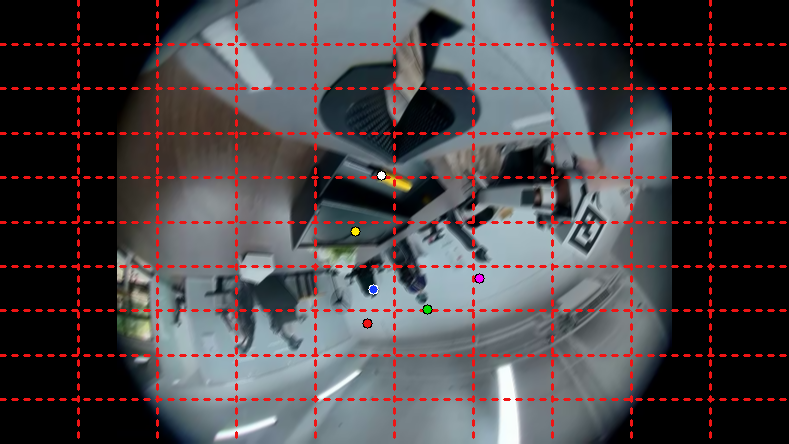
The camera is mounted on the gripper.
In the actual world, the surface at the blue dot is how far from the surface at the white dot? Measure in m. 3.66 meters.
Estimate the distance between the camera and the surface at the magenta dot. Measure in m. 2.32 meters.
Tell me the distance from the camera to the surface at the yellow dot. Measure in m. 0.28 meters.
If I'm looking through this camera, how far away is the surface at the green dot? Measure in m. 2.74 meters.
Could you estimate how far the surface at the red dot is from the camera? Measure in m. 3.48 meters.
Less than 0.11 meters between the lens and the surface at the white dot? No.
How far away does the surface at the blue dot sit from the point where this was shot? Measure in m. 3.36 meters.
